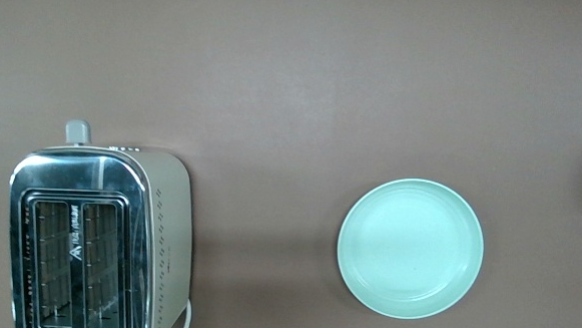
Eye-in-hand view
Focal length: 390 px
**I'm curious how wide the mint-green plate is. [millimetres] Tell me briefly.**
I'd estimate 202 mm.

**I want to know how far the mint-green plate is from the camera. [millimetres] Tell me briefly.**
That's 554 mm.

**How far does the silver toaster lie from the point of view of this shot (millimetres)? Tell me briefly.**
Estimated at 420 mm.

**Could you work out the distance between the mint-green plate @ column 410, row 247 and the silver toaster @ column 96, row 255 (millimetres)? Tell me briefly.**
approx 413 mm

